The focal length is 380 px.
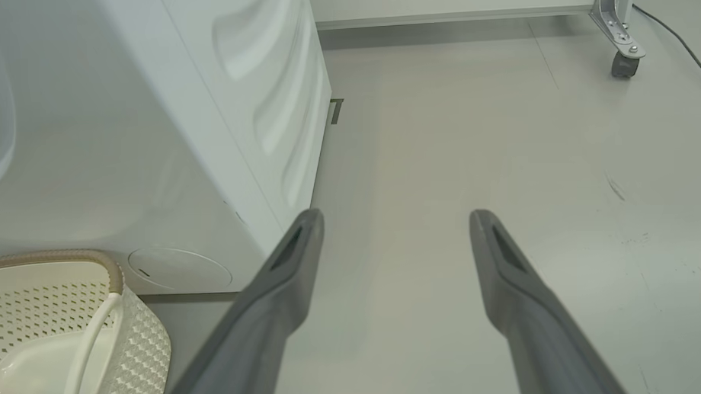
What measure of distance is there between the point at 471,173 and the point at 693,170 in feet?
1.089

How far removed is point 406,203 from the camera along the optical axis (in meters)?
0.559

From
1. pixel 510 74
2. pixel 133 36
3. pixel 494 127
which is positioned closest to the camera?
pixel 133 36

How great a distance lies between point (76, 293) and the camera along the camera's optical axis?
1.404 ft

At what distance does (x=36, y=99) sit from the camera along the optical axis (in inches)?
10.14

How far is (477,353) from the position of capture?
396 mm

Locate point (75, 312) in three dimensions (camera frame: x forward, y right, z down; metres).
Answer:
(0.453, -0.329, 0.138)

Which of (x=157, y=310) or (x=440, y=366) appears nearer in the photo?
(x=440, y=366)

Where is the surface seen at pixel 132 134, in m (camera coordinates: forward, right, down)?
(0.276, -0.156, -0.045)

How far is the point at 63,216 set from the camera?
0.353 metres

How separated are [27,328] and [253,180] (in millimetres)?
361

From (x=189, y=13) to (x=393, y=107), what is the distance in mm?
483

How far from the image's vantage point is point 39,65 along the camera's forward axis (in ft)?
0.783

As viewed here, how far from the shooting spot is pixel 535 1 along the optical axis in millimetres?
745

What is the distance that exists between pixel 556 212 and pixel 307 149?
37.4cm

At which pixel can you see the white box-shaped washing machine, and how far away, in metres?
[123, 104], 0.257 metres

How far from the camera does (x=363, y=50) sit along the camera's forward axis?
0.889 meters

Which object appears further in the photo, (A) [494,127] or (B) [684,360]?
(A) [494,127]
